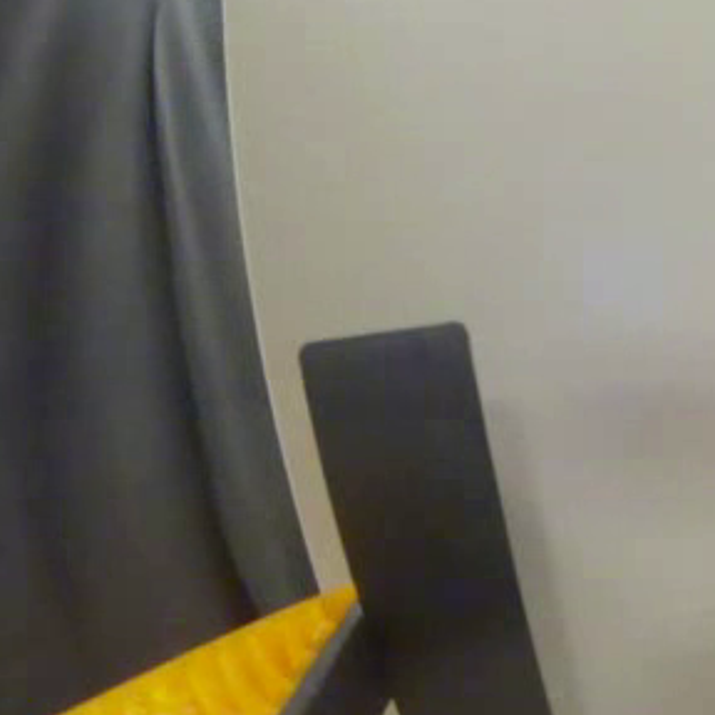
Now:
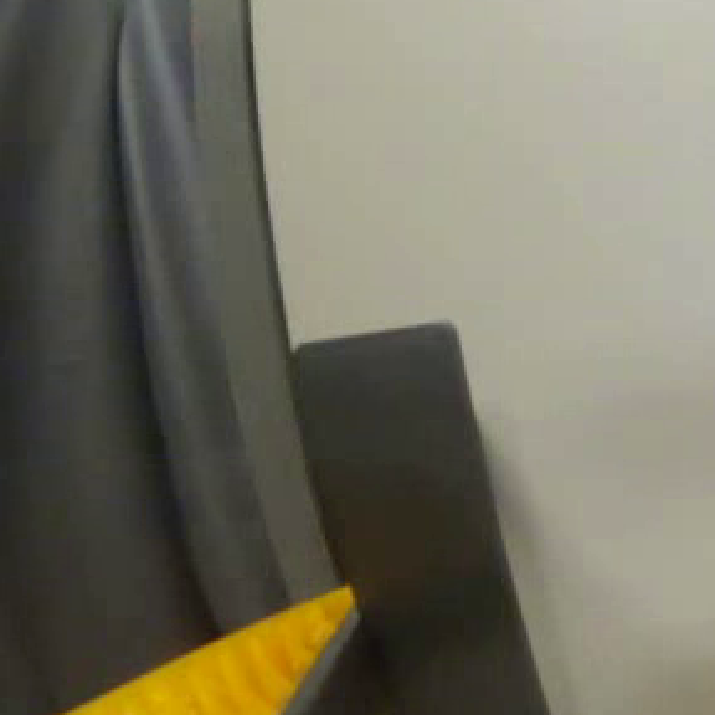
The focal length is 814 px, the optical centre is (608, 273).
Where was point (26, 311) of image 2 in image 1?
[69, 287]
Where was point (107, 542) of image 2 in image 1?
[145, 506]
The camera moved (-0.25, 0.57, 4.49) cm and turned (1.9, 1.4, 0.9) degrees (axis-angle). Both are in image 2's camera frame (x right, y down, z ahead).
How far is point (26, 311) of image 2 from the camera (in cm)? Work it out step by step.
Match in image 1: (69, 287)
Lens distortion: too large to triangulate
Depth by eye ≈ 67.8 cm
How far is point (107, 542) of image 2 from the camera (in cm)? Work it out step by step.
Match in image 1: (145, 506)
Lens distortion: too large to triangulate
Depth by eye ≈ 67.5 cm
